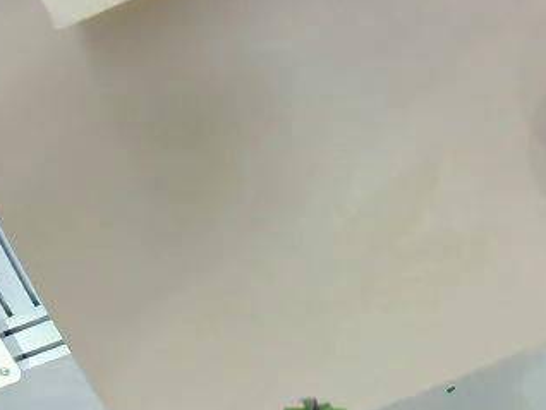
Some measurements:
lens-to-pixel (188, 170) distance (cm) = 37
pixel (478, 361) depth (cm) = 46
shallower of pixel (419, 48) and pixel (524, 290) = pixel (419, 48)
pixel (399, 376) depth (cm) = 45
distance between pixel (188, 170) and pixel (399, 376) (cm) = 23
